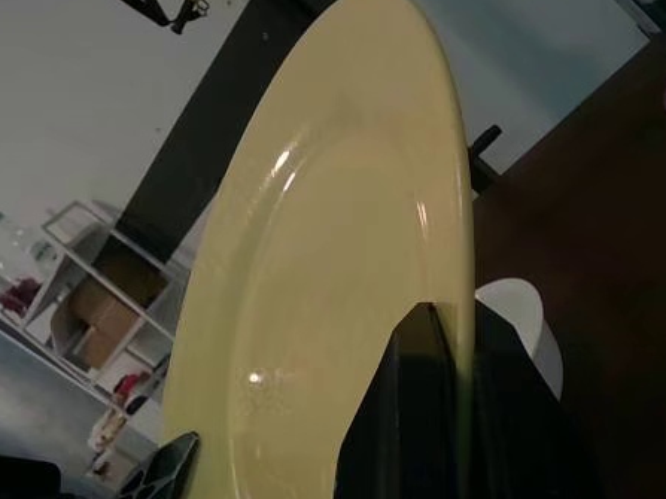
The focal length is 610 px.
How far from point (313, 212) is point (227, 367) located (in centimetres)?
7.0

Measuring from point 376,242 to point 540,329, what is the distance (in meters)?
0.176

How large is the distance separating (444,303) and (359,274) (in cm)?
6.7

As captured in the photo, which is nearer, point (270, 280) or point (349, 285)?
point (349, 285)

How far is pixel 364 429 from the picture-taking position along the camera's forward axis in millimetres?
74

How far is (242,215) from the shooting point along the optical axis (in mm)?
232

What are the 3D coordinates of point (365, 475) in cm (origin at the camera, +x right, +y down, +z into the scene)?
(0.4, 2.6, 6.8)

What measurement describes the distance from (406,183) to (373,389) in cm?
7.2

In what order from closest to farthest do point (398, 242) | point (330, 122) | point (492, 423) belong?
point (492, 423) → point (398, 242) → point (330, 122)

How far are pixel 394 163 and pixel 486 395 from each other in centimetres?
8.5

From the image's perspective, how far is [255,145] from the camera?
0.226m

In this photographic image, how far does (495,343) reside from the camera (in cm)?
8.4

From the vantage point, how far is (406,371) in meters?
0.076

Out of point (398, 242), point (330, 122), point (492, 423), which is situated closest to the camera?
point (492, 423)

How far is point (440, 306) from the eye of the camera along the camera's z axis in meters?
0.092

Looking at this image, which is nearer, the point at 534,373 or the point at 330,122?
the point at 534,373

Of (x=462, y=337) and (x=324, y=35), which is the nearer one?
(x=462, y=337)

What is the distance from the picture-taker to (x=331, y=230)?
179 millimetres

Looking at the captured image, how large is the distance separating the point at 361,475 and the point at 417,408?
0.010 m

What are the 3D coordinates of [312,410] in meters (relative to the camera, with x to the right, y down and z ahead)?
(-0.005, 0.043, 0.163)

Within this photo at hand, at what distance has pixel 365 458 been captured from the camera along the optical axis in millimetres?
70

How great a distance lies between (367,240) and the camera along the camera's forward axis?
0.512 ft

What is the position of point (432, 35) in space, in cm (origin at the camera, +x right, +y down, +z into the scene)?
(1.8, -3.9, 10.9)
